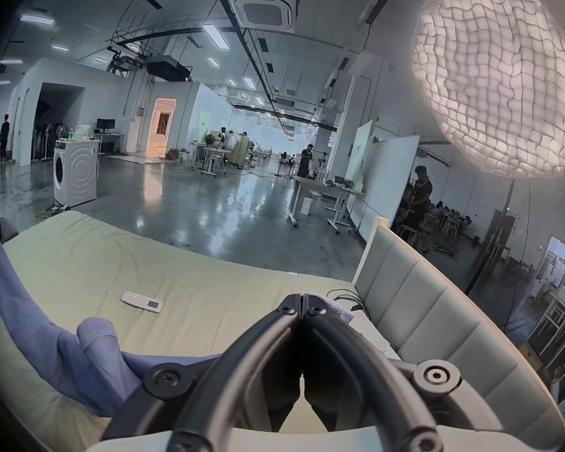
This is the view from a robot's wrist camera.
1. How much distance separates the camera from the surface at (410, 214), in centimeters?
325.1 cm
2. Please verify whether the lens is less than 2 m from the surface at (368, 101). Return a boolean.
False
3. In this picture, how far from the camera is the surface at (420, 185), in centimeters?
311.3 cm
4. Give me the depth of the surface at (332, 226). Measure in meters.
3.510 m
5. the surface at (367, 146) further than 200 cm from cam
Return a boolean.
True
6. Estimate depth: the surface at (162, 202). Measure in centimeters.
273.5 cm
